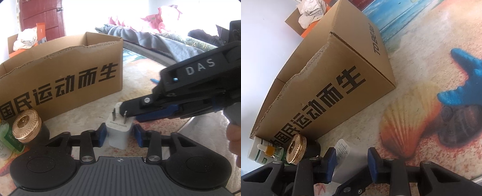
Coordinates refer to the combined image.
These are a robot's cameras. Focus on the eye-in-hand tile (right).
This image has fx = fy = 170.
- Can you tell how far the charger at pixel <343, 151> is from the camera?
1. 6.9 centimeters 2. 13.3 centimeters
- 2.
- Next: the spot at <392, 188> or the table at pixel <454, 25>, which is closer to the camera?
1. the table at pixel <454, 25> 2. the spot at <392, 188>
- 2.
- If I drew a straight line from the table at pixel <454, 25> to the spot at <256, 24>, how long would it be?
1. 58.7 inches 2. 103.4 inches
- 1.
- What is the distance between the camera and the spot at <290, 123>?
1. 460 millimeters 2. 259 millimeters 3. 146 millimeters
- 2.
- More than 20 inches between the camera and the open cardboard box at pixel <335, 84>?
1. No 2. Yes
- 1.
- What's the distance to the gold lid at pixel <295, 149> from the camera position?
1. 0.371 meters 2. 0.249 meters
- 2.
